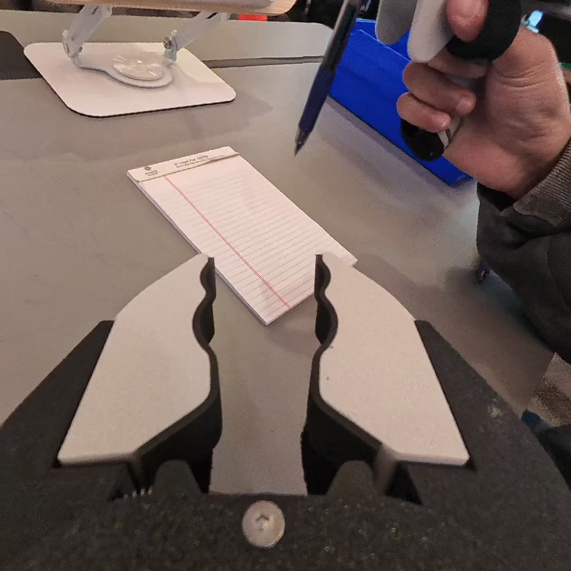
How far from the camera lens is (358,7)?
0.192m

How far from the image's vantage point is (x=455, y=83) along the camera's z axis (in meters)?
0.237

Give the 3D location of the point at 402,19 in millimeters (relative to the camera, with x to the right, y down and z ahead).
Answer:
(74, -170, 224)

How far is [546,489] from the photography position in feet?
0.195

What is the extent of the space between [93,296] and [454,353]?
0.240 meters

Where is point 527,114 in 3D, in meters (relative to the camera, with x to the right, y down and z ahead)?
(0.151, -0.108, 0.225)

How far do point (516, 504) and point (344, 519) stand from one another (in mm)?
29

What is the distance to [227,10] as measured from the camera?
371 millimetres

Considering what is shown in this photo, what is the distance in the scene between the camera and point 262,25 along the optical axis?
2.320ft

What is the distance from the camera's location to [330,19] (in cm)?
313.3

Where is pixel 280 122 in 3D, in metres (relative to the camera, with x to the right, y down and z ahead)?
(-0.009, -0.228, 0.482)

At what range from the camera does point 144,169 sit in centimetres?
33.4

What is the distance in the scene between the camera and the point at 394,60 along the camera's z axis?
1.588 feet

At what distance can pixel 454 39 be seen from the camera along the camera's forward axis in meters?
0.202

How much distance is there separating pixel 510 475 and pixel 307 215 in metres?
0.333

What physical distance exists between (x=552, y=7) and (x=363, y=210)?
0.232 meters

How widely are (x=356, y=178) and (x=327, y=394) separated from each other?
1.370 feet
